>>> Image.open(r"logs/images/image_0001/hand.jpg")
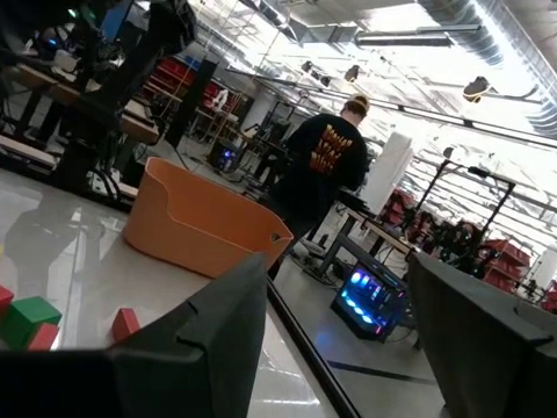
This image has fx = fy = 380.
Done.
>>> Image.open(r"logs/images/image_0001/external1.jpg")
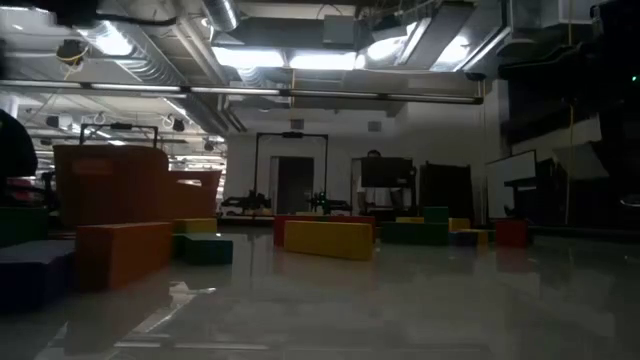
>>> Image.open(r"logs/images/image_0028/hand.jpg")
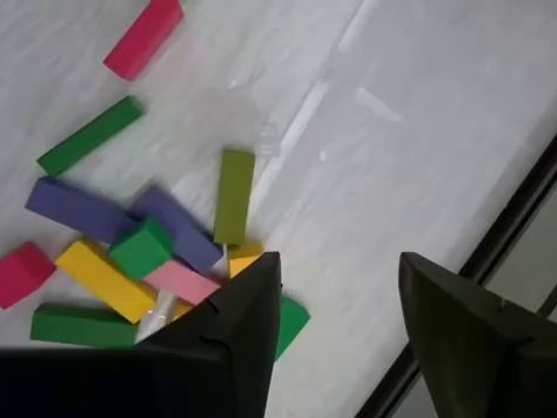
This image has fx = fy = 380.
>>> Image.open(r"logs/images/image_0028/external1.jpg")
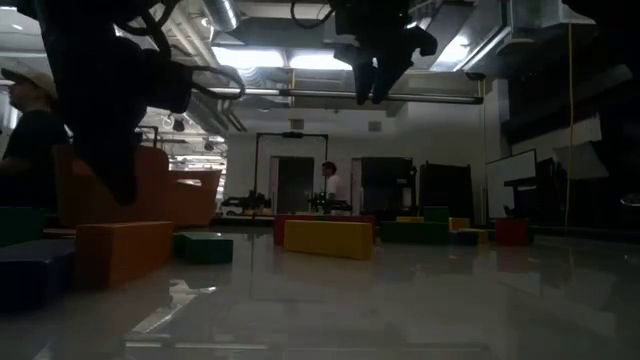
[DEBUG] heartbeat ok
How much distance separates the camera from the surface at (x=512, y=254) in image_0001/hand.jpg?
4.01 metres
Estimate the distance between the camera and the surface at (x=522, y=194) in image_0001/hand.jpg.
4.32 metres
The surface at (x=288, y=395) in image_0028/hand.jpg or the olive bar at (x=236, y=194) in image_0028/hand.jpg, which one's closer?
the olive bar at (x=236, y=194) in image_0028/hand.jpg
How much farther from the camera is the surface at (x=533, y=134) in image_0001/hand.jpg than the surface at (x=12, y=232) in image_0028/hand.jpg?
3.45 metres
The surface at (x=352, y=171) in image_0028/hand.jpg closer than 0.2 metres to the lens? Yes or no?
no
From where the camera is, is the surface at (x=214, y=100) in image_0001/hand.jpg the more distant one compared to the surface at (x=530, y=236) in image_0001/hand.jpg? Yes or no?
yes
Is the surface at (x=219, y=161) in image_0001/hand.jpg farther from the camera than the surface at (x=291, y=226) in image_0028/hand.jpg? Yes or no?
yes
